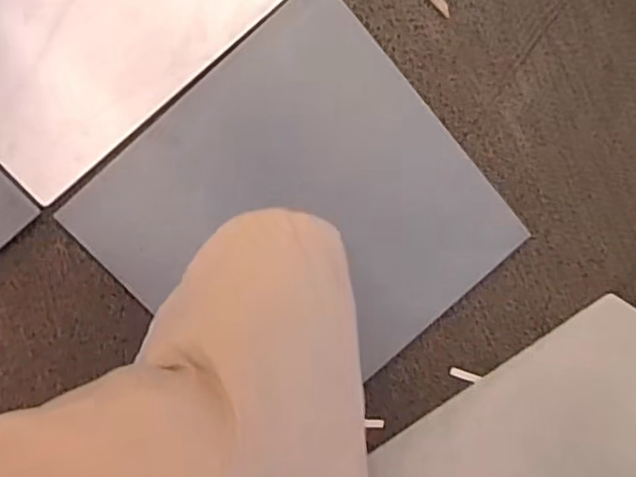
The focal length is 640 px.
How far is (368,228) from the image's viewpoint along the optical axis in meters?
0.598

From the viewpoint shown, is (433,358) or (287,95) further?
(433,358)

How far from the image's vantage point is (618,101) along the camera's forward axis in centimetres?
59.9

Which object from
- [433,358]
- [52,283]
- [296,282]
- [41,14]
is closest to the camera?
[296,282]

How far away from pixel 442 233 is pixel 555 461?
0.693ft

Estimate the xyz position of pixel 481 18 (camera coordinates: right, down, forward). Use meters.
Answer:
(0.145, -0.195, 0.566)

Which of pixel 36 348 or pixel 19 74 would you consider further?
pixel 36 348

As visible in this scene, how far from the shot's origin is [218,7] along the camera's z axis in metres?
0.528

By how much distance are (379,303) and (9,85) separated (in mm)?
376

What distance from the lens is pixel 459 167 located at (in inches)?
22.79

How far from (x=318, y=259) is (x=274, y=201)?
0.172m

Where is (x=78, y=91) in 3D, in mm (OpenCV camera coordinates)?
(-200, -123, 528)

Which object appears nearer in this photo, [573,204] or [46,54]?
[46,54]

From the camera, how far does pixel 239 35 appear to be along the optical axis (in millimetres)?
535

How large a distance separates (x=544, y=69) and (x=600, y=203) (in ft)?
0.457

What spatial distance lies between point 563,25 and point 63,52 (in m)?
0.437

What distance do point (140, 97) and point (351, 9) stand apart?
0.195m

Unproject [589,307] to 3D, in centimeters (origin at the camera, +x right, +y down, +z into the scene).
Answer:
(26.7, 6.8, 63.9)

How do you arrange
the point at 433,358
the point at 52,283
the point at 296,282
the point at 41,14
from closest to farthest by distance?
the point at 296,282
the point at 41,14
the point at 52,283
the point at 433,358

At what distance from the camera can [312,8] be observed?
21.08 inches

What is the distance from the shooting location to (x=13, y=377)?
577 millimetres

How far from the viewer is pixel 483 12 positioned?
56.5cm

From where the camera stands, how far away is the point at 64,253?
0.558 metres
